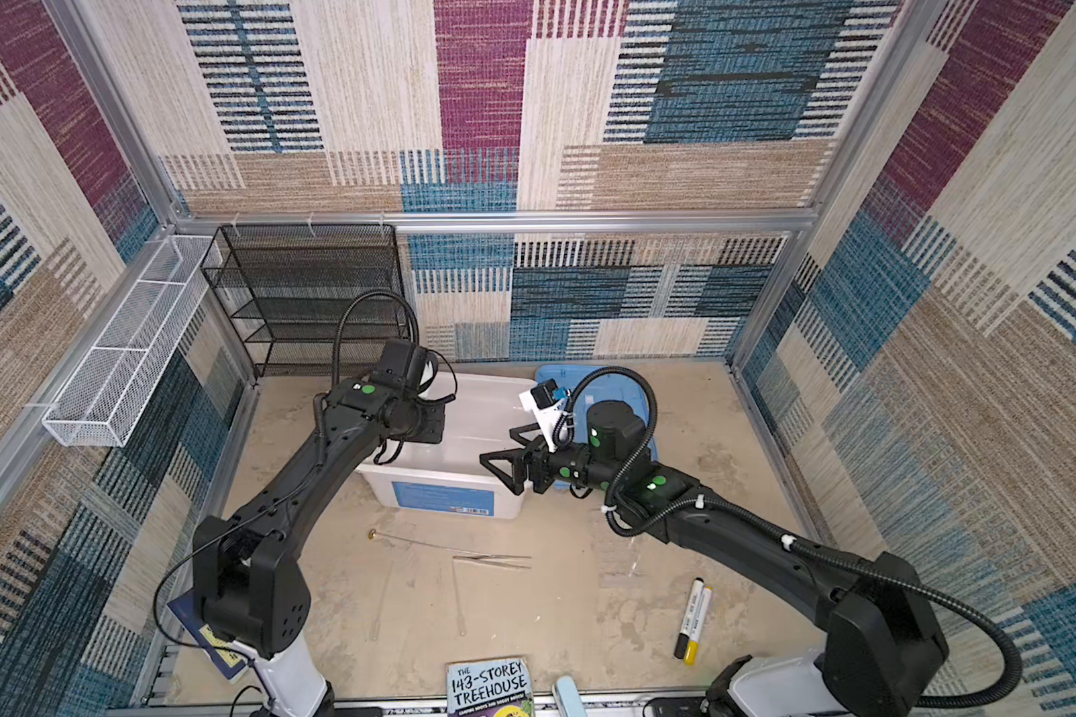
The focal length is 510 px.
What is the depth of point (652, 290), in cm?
114.2
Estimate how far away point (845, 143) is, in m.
0.877
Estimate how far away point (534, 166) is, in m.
0.915
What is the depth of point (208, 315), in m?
1.088
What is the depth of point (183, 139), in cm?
85.6
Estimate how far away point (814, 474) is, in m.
1.013
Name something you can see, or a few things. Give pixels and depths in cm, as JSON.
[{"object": "long metal spatula rod", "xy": [373, 534], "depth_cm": 94.8}, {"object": "clear test tube rack", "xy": [620, 567], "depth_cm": 89.4}, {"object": "metal tweezers", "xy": [482, 557], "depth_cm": 91.9}, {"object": "black mesh shelf rack", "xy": [312, 300], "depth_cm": 112.3}]
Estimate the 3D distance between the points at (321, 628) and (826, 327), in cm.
106.8
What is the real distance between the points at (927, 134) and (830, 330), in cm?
33.1
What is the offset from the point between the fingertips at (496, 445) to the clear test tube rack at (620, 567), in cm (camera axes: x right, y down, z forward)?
22.3, 22.2, 12.1
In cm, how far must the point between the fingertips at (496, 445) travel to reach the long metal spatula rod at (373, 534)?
33.3
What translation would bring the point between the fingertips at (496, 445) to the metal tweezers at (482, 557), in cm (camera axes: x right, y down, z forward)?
-1.8, 21.2, 14.6
